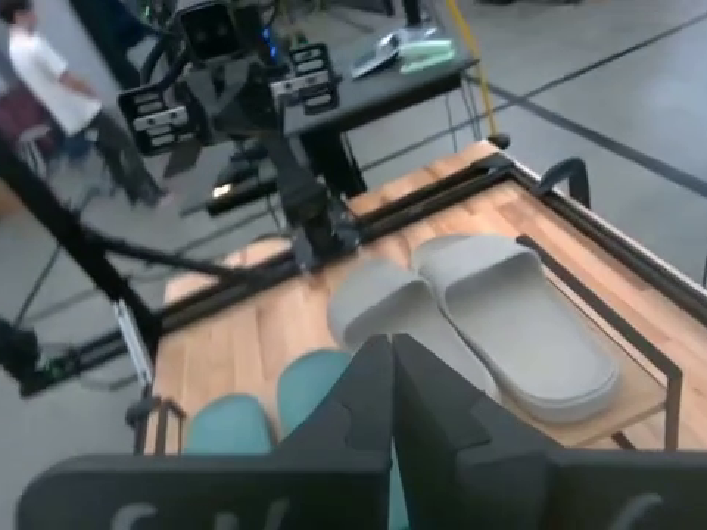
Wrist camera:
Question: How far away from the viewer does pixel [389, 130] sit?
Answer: 3.44m

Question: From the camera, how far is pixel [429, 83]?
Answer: 1.06m

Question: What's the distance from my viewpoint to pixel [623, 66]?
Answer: 2.99m

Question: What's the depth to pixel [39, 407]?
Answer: 2.44m

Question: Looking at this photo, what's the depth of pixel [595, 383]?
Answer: 0.34m

